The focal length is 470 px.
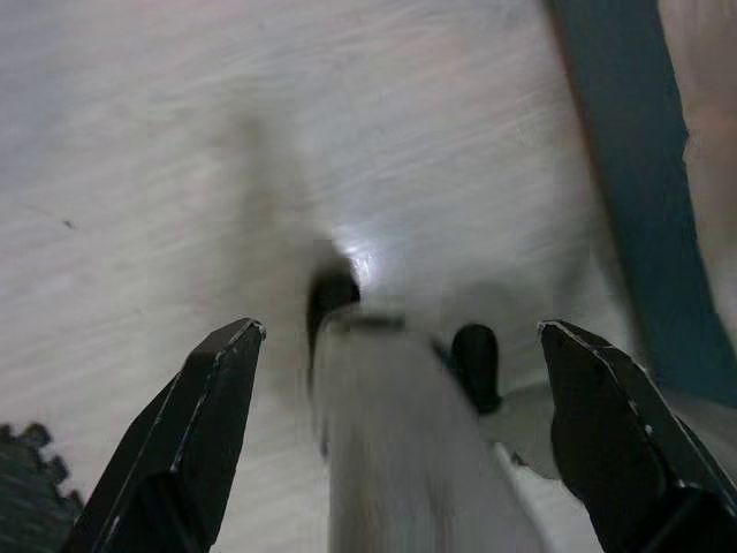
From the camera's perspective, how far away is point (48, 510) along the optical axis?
2.177ft

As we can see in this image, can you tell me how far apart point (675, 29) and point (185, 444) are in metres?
0.582

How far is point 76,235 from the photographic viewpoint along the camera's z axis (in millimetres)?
648

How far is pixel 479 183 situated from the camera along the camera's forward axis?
2.233 feet

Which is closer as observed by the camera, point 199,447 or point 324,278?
point 199,447

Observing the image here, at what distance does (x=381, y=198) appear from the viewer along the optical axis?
674 millimetres

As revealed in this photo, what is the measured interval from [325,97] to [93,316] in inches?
17.53

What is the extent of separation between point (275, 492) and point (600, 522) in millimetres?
672

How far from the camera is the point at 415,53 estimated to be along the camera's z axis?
0.670 metres

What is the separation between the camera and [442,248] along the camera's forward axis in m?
0.680

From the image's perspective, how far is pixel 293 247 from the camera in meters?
0.667

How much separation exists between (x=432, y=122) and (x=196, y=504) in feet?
2.174

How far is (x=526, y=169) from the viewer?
684 mm

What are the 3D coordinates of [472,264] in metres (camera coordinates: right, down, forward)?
(0.146, -0.017, 0.685)

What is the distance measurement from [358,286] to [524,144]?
31.6cm

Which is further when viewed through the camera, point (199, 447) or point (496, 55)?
point (496, 55)

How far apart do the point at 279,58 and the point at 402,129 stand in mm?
202

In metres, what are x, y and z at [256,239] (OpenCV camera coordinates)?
(-0.163, -0.052, 0.665)

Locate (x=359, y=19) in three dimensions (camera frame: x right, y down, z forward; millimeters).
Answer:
(-17, -366, 667)

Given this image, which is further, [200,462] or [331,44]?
[331,44]

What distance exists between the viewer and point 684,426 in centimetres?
7.6
